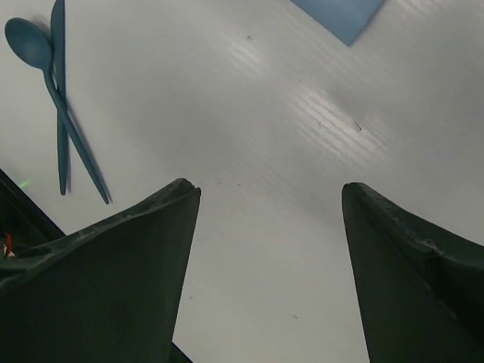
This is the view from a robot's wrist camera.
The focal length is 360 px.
Q1. I need to line up with the spoon at pixel (x=29, y=40). How far sideways?
A1. 21.0 centimeters left.

Q2. Tool tip moves 34 centimeters along its heading. Still short of the spoon at pixel (x=29, y=40) afterwards? Reply YES or NO.
A2. NO.

Q3. What left-right shift would put the TCP in line with the knife at pixel (x=57, y=17)?
A3. 17.9 centimeters left.

Q4. Along the approach axis only, how far from the fingertips to the knife at pixel (x=57, y=17)?
A4. About 18.7 centimeters.

